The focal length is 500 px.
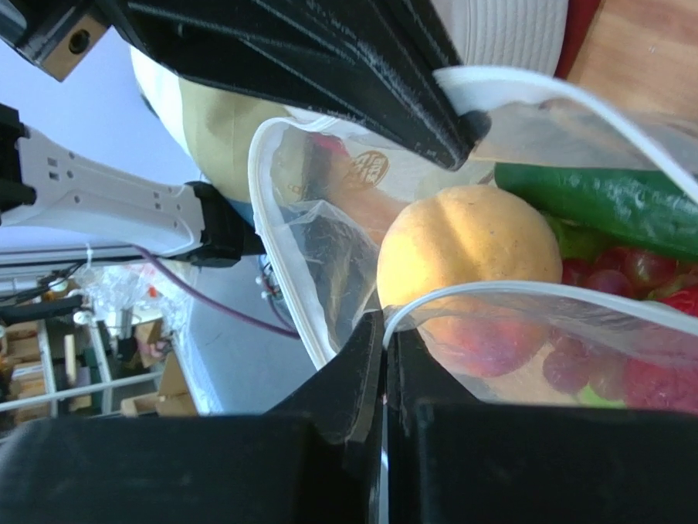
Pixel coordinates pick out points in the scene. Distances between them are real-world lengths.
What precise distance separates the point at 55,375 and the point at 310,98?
520.9cm

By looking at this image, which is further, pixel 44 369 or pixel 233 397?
pixel 44 369

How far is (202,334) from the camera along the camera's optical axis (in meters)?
0.979

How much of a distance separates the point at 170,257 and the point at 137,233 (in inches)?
3.31

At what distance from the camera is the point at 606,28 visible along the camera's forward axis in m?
0.283

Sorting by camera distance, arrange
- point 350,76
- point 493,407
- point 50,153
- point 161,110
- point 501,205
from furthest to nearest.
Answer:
point 161,110 > point 50,153 > point 501,205 > point 350,76 > point 493,407

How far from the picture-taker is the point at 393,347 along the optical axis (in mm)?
113

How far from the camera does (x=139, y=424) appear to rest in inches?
1.38

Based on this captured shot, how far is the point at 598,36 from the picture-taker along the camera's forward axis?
287mm

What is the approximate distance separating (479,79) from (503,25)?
221 mm

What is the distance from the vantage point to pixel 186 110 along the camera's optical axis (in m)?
0.518

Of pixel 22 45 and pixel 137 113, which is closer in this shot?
pixel 22 45

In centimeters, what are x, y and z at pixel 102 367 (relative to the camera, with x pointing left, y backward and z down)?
(223.8, -467.5, 96.2)

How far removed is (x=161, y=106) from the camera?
56.8cm

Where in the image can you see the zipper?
(639,304)

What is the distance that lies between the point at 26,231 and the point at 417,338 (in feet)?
2.741

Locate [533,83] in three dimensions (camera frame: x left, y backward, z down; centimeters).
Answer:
(-3.6, -9.5, -3.5)

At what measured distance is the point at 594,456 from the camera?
0.031m
